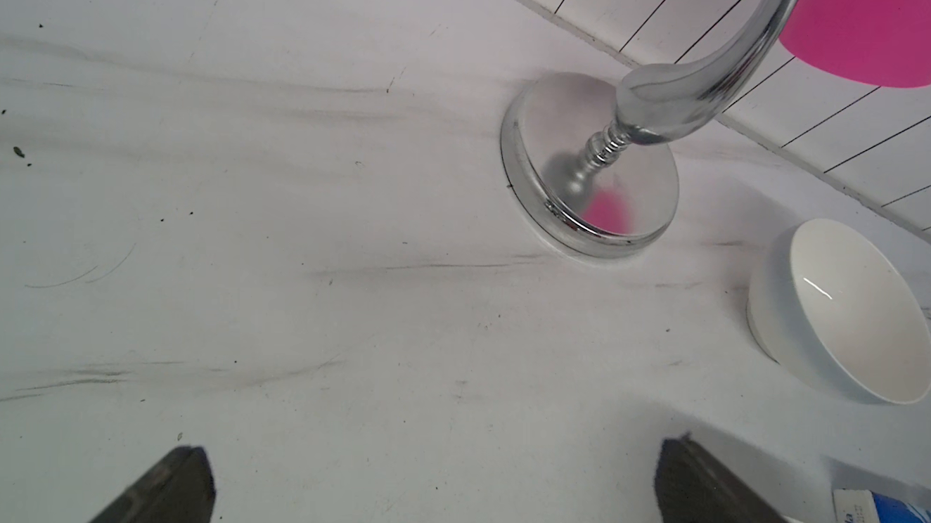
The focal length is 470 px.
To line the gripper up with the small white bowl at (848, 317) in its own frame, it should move 33.0 centimeters right and 15.3 centimeters down.
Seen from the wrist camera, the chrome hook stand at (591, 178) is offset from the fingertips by 13.0 centimeters right.
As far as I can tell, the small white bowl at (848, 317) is 35.8 centimeters from the camera.
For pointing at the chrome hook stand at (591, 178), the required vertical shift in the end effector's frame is down.
